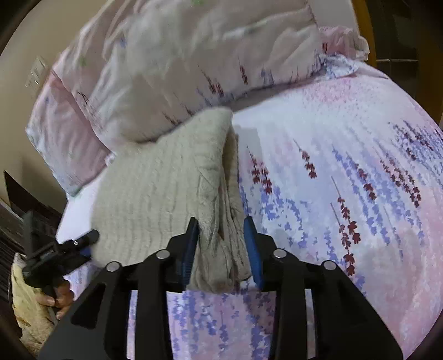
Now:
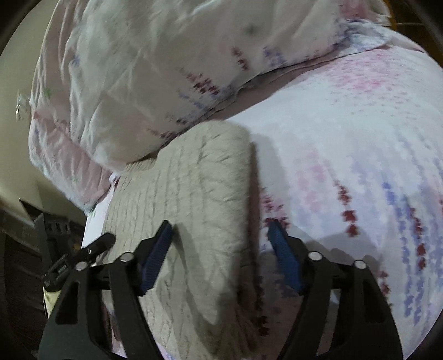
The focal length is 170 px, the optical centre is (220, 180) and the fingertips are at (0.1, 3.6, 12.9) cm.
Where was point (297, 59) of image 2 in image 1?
[283, 80]
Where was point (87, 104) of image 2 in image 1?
[119, 82]
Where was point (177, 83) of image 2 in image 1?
[198, 81]
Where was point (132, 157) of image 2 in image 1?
[139, 137]
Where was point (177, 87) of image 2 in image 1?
[198, 85]
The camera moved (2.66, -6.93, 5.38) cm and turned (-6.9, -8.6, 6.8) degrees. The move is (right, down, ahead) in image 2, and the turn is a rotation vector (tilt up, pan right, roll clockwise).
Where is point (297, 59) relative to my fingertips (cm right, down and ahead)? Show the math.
Match in image 1: (283, 80)
Lens distortion: large, but it has little effect on this depth
Corrected for the turn = (283, 80) rotated by (6.9, 8.6, -6.8) degrees = (305, 32)
Parallax in y = 32 - 59 = -27 px
Pixels from centre = 32 - 180 = -148 px
Depth = (focal length × move down - pixels from centre × move ahead) / parallax = (170 × (-6.93) - (-148) × 5.38) / (-27) = (-1178.1 - (-796.24)) / (-27) = -381.86 / (-27) = 14.1 cm
Right of the camera ≈ 8.6 cm
Down from the camera ≈ -13.8 cm
Offset = (right, down, depth) - fingertips = (8.6, -13.8, 14.1) - (0.1, 3.6, 12.9) = (8.5, -17.4, 1.2) cm
If I closed now, would that point be between the fingertips? no
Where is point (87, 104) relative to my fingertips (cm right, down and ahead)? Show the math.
Match in image 1: (119, 82)
Lens distortion: too large to triangulate
Depth ≈ 16.4 cm
Right of the camera ≈ -18.7 cm
Down from the camera ≈ -10.7 cm
Offset = (right, down, depth) - fingertips = (-18.7, -10.7, 16.4) - (0.1, 3.6, 12.9) = (-18.8, -14.3, 3.5) cm
If I closed now, would that point be between the fingertips? no
